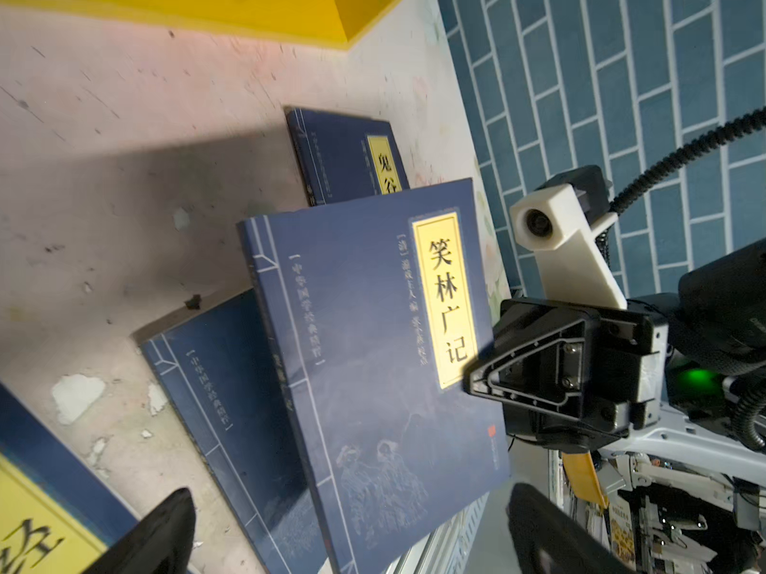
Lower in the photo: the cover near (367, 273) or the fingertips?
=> the fingertips
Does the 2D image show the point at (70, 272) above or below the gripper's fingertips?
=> above
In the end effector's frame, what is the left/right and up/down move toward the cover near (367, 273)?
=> right 0.8 centimetres and up 2.9 centimetres
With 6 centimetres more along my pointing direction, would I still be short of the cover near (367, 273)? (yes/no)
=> yes
